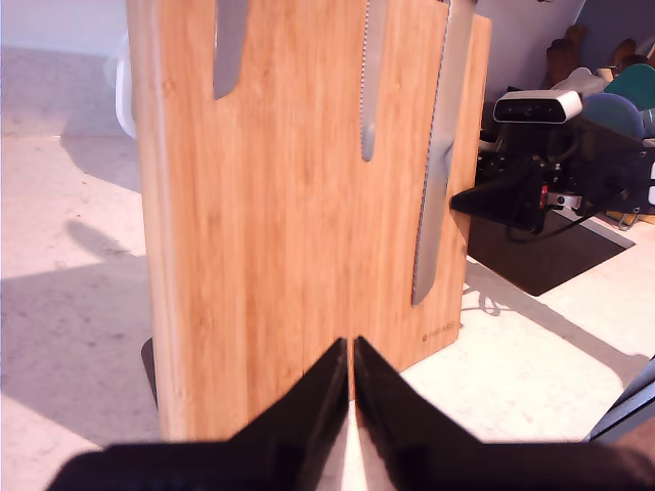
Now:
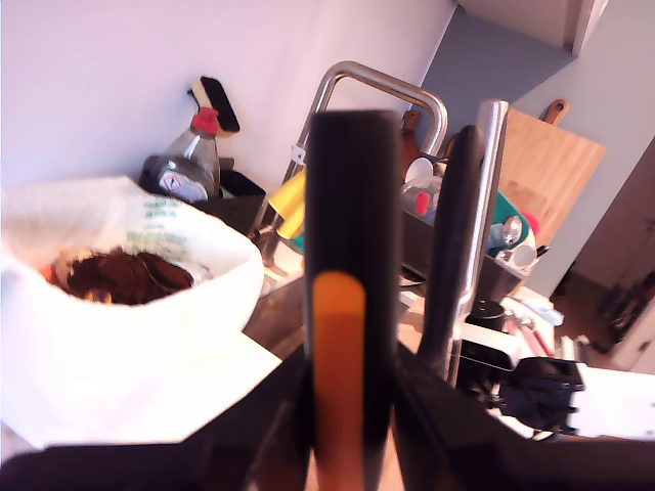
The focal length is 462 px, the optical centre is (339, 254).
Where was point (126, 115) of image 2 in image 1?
out of view
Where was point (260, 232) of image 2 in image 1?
hidden
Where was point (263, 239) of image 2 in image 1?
hidden
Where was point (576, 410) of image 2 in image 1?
[651, 187]
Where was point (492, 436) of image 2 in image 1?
on the gripper
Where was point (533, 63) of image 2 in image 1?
out of view
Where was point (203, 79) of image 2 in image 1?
out of view
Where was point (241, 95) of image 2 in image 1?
out of view
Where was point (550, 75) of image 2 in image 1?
out of view
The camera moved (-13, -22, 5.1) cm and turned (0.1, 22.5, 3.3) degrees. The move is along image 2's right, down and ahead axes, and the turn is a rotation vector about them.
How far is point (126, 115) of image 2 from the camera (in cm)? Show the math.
In image 1: out of view, so can't triangulate
Depth ≈ 50.0 cm
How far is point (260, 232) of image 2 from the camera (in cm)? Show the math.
In image 1: hidden, so can't triangulate
Depth ≈ 78.9 cm
